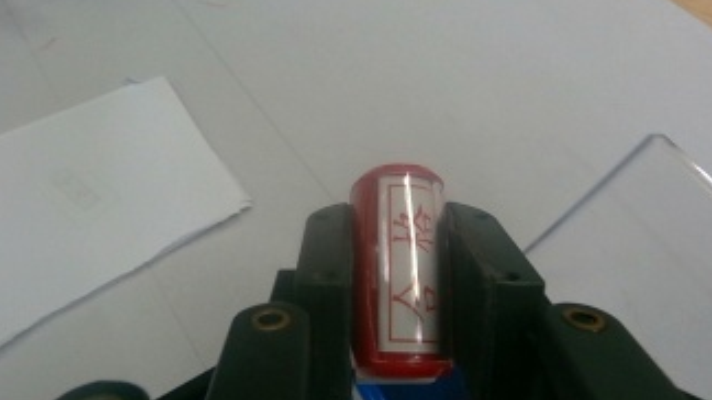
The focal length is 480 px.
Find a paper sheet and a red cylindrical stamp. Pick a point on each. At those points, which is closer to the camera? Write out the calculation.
Paper sheet: pixel (40, 212), depth ≈ 22.6 cm
Red cylindrical stamp: pixel (396, 196), depth ≈ 9.4 cm
Comparison: 9.4 < 22.6
Closer: red cylindrical stamp
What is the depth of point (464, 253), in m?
0.083
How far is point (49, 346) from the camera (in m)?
0.198
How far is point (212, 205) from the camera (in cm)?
23.2
